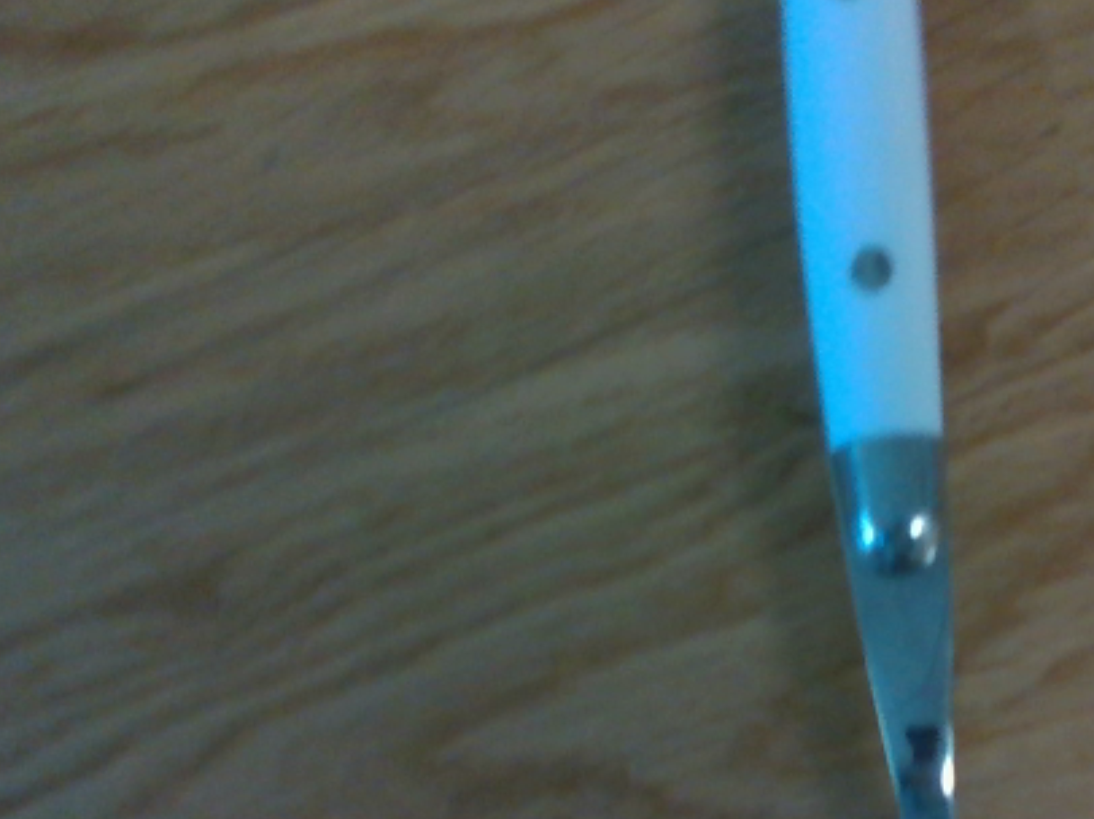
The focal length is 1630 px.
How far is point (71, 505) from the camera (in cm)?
20.4
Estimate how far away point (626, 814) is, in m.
0.196
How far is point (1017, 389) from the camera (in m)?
0.198
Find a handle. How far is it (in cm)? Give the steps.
Location: (850, 1)
Edges: (795, 182), (927, 174)
Size in pixels = √((927 − 795)² + (182 − 174)²) = 132 px
Actual size ≈ 1.5 cm
Distance from the camera = focal length × actual size ÷ size in pixels = 1630 × 1.5 ÷ 132 = 18.5 cm
